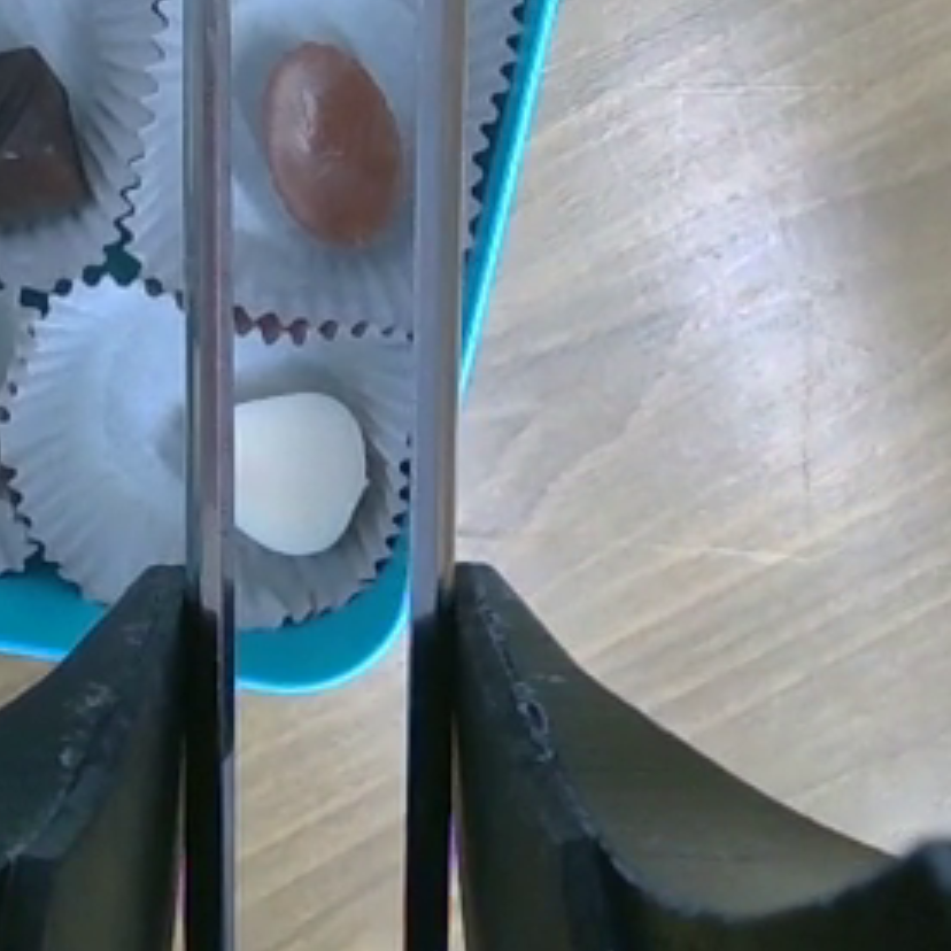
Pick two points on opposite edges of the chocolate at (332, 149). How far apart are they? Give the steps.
Physical span ≈ 3.6 cm
Opposite edges: (327, 41), (338, 244)
Apparent span = sqrt((338 - 327)^2 + (244 - 41)^2) = 203 px
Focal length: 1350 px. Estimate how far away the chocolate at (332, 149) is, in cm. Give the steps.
Depth = focal length * physical span / apparent span = 1350 * 3.6 / 203 = 23.9 cm
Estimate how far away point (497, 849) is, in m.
0.107
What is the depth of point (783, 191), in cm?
27.4
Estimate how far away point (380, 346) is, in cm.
24.9
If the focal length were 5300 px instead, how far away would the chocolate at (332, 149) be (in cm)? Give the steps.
Depth = focal length * physical span / apparent span = 5300 * 3.6 / 203 = 94.0 cm
